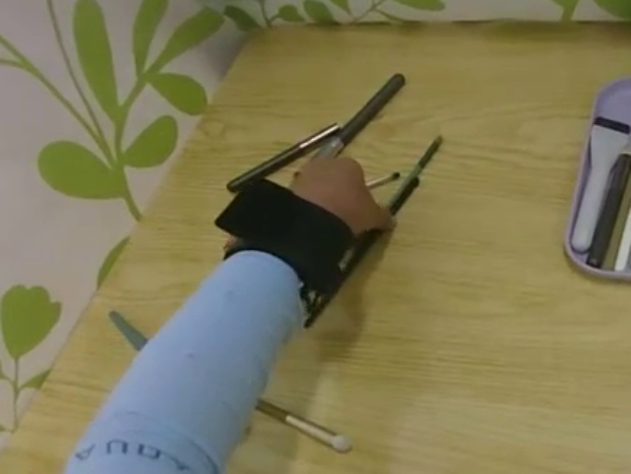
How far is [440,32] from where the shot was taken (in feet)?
2.377

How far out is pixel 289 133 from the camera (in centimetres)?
70.1

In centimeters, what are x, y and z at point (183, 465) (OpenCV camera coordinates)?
(-5.6, 11.1, 33.4)

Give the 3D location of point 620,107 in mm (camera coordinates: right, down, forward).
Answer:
(247, -119, 565)

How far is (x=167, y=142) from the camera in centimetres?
71.0

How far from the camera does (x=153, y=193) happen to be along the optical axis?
701mm

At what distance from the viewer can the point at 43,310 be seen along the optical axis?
1.943 feet

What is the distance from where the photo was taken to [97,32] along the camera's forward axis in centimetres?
62.2

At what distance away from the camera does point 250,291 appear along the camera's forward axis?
41.1 centimetres

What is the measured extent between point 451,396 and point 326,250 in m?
0.135

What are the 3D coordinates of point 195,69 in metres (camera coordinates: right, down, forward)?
(-0.107, -0.174, 0.739)

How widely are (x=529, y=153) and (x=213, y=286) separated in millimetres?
307

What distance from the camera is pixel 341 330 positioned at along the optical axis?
53.6 cm

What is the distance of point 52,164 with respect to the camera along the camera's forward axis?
58.8cm
